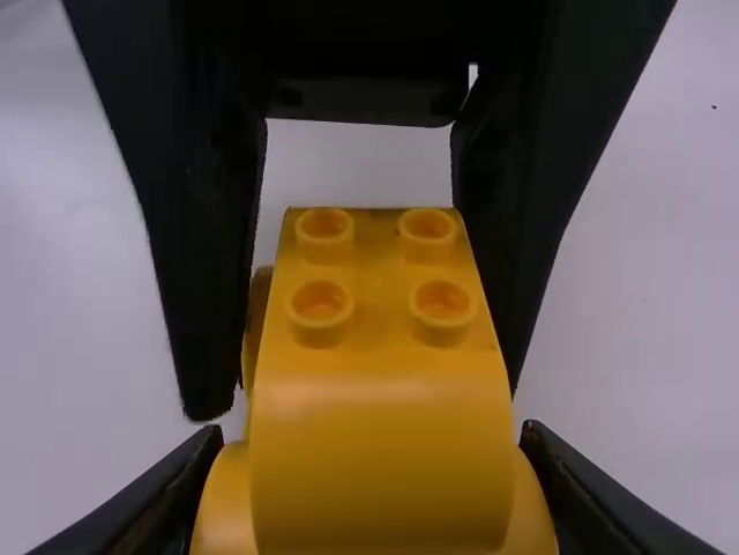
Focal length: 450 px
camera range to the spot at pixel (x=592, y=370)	12.8 centimeters
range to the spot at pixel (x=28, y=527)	9.6 centimeters
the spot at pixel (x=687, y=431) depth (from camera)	11.5 centimeters
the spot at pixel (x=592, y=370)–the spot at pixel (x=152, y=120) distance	12.4 centimeters
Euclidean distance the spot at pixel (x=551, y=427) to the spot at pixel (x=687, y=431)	3.5 centimeters
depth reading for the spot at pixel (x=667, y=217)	18.2 centimeters
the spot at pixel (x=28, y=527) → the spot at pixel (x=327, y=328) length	8.8 centimeters
